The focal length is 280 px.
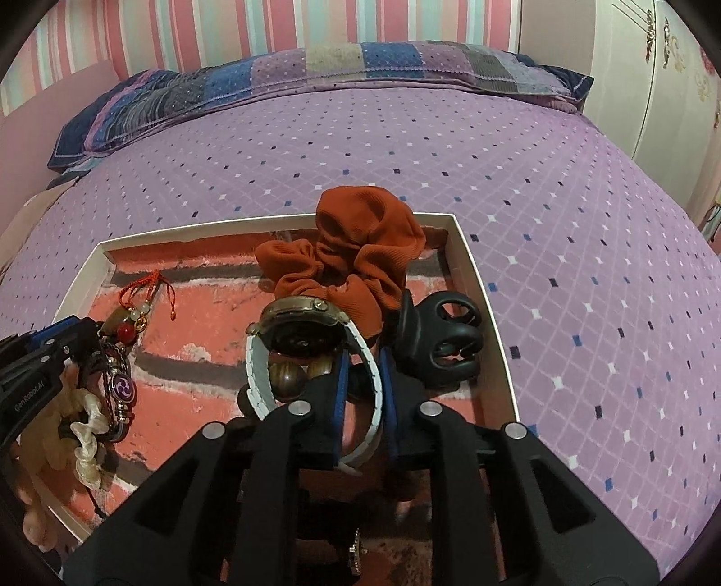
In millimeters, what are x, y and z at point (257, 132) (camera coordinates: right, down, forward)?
(-181, -276, 418)

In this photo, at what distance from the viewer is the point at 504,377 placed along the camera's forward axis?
0.109 metres

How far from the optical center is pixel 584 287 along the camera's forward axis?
172 millimetres

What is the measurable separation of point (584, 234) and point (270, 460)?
1.021ft

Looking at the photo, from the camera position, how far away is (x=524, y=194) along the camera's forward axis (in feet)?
0.837

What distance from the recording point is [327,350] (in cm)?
12.6

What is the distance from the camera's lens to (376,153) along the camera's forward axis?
0.312 meters

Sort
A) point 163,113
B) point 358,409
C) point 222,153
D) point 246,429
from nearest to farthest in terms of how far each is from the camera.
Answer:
1. point 246,429
2. point 358,409
3. point 222,153
4. point 163,113

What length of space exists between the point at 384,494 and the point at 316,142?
390 millimetres

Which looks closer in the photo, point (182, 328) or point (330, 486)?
point (330, 486)

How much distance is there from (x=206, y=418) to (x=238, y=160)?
332 mm

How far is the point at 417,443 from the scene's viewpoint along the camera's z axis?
6.6 centimetres

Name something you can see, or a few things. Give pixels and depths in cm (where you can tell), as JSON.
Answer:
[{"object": "rust-orange scrunchie", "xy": [356, 257], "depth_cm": 15.2}, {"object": "purple-medallion bracelet", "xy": [120, 388]}, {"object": "watch", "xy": [307, 334], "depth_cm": 12.2}]

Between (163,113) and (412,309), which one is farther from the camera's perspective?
(163,113)

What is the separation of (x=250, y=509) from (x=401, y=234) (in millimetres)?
142

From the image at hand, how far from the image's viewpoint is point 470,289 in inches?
6.03

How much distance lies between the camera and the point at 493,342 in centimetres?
12.3

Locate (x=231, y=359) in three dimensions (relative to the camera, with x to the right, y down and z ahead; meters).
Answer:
(-0.077, 0.043, 0.152)
